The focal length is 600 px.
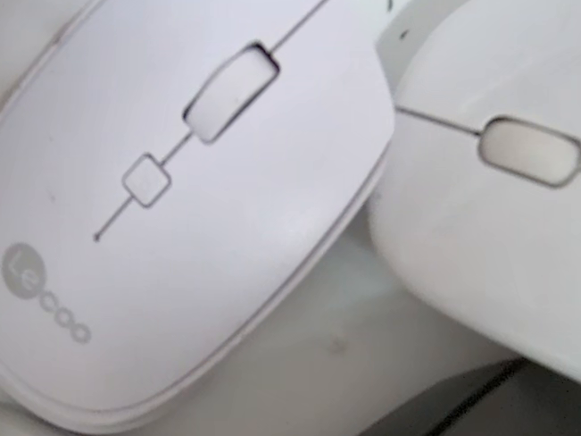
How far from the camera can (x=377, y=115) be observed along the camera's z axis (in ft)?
0.353

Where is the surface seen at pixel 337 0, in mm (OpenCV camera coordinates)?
(8, -33, 109)

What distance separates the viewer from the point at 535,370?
10.1cm

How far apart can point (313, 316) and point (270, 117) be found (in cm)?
4.3

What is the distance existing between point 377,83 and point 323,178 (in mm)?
18

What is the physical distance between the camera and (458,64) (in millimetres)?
114

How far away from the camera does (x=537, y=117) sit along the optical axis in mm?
107

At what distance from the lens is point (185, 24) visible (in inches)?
4.14

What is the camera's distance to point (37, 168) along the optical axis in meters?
0.104

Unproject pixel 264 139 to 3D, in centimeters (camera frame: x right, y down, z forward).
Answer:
(-0.5, -1.1, 10.3)

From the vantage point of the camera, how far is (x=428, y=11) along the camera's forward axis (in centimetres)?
12.3

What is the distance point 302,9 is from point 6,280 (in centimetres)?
6.7

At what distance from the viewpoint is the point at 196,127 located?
0.103 m

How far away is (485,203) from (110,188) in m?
0.063

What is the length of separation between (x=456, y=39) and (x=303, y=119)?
33mm

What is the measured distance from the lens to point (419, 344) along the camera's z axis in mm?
126

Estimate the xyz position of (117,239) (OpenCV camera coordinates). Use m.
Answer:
(-0.029, 0.004, 0.102)

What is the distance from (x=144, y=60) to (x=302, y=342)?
61 mm
